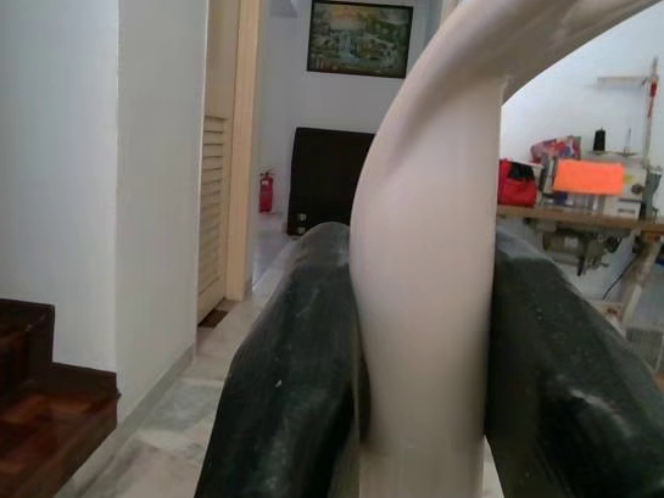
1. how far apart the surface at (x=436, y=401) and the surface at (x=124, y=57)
113.7 cm
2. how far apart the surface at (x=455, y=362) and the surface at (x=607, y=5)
5.1 cm
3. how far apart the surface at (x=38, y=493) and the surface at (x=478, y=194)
111.2 cm
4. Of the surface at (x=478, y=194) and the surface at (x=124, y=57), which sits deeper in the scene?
The surface at (x=124, y=57)
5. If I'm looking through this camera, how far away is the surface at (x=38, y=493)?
91.6 cm
